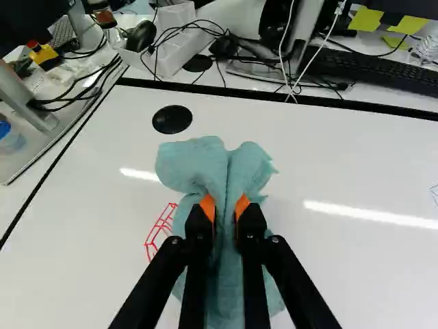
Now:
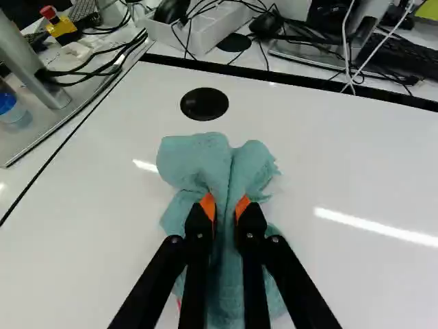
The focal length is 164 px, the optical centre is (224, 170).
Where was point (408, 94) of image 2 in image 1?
[340, 98]
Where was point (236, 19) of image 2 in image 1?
[198, 43]
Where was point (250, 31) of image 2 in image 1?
[210, 53]
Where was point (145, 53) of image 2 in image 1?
[120, 76]
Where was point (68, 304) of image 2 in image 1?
[72, 278]
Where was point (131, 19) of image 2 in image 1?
[107, 42]
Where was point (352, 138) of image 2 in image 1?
[288, 138]
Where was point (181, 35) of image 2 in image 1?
[149, 63]
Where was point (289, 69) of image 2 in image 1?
[243, 85]
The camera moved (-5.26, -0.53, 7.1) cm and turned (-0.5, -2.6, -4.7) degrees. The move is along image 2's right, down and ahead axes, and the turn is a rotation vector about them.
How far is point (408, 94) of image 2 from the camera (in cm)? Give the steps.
Match in image 1: (340, 98)
Lens distortion: too large to triangulate
Depth ~ 31.2 cm
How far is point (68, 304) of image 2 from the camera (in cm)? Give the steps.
Match in image 1: (72, 278)
Lens distortion: too large to triangulate
Depth ~ 15.2 cm
